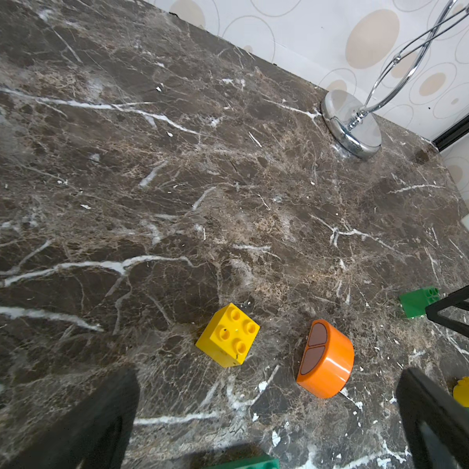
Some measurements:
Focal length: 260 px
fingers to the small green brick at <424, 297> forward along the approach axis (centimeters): 22.0
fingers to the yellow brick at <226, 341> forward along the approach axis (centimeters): 7.7
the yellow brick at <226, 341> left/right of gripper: left
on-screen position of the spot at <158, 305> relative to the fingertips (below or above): above
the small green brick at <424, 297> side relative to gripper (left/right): right
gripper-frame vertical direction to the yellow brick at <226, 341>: down
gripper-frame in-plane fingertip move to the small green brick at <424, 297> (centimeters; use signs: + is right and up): [21.6, -14.3]
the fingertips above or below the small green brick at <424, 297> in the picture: below
